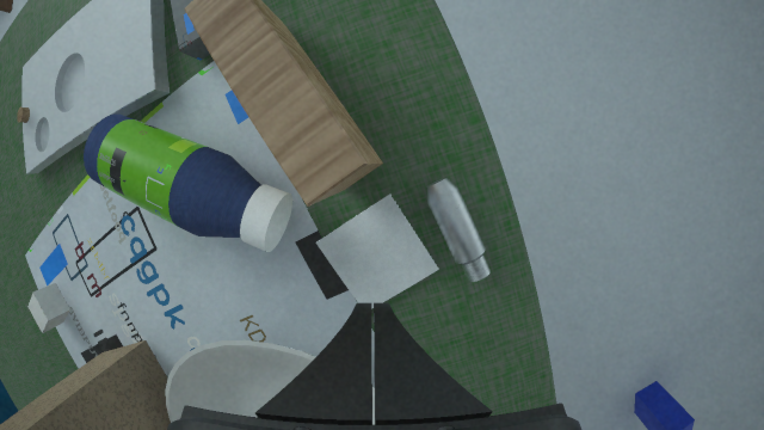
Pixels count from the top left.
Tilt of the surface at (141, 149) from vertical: 56 deg
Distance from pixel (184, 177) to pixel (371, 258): 10 cm
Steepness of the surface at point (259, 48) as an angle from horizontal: 0 deg
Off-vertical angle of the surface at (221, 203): 67 deg
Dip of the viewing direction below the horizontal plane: 80 deg
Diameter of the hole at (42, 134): 3 cm
